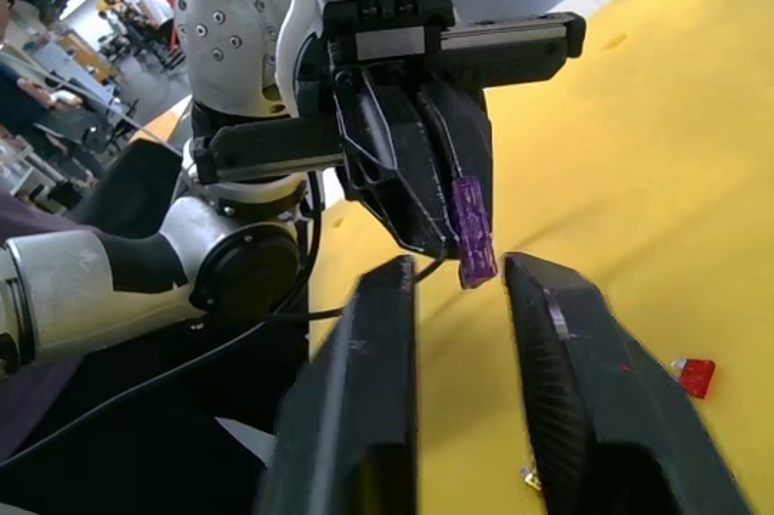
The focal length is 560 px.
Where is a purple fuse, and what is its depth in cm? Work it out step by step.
Pixel: (474, 232)
Edge pixels: (466, 174), (480, 285)
Apparent span = √((480 - 466)² + (285 - 174)²) = 112 px
True span ≈ 2.1 cm
Depth = focal length · true span / apparent span = 560 · 2.1 / 112 = 10.5 cm
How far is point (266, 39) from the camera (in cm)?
24.4
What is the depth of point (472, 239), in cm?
9.9
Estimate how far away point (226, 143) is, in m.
0.167
